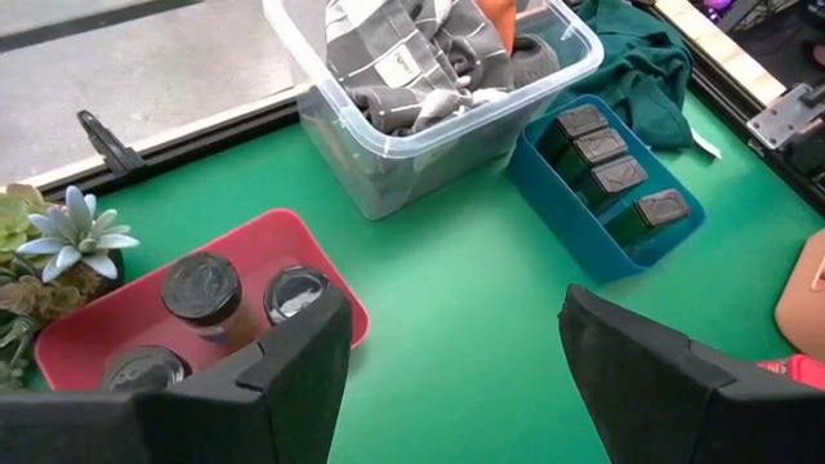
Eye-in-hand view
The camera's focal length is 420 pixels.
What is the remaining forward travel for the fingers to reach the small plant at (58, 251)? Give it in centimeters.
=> ~14.3 cm.
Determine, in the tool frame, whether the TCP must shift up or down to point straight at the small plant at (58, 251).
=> Down.
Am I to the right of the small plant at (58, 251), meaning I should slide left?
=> Yep.
